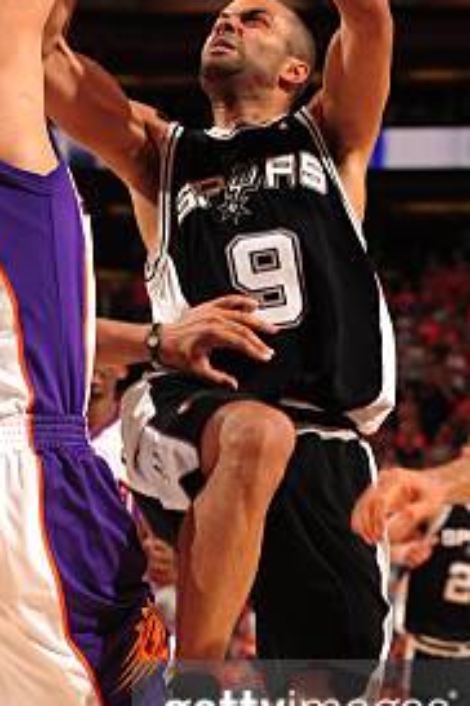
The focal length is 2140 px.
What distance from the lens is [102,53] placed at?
26608mm

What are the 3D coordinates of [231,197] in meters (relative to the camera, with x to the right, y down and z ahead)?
(-0.01, -0.36, 4.98)

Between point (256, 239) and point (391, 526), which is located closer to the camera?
point (391, 526)

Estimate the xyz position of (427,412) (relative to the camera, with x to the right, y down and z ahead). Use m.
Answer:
(1.90, 0.59, 21.09)

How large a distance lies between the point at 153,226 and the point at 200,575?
101 cm

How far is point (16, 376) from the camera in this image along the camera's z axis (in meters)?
4.05

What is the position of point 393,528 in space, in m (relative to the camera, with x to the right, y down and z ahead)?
(0.30, 0.33, 4.03)

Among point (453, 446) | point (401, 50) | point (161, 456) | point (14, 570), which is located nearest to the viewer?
point (14, 570)

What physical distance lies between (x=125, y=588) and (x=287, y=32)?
161cm

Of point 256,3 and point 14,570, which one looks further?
point 256,3

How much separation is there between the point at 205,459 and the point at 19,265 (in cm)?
81

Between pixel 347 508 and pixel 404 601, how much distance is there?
6452mm

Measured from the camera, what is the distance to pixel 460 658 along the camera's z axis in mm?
10927

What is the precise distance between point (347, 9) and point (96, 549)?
1.54 m

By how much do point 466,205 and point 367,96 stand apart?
22.8 m

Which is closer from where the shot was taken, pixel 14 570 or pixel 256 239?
pixel 14 570

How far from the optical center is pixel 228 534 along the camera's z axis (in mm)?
4537

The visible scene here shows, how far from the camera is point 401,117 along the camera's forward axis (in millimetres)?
27175

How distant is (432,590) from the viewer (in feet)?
35.8

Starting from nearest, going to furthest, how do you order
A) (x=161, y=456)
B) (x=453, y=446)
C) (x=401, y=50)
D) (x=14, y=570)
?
(x=14, y=570)
(x=161, y=456)
(x=453, y=446)
(x=401, y=50)

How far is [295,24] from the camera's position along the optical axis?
517 cm

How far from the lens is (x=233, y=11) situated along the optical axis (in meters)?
5.13

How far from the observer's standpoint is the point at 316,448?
15.9ft
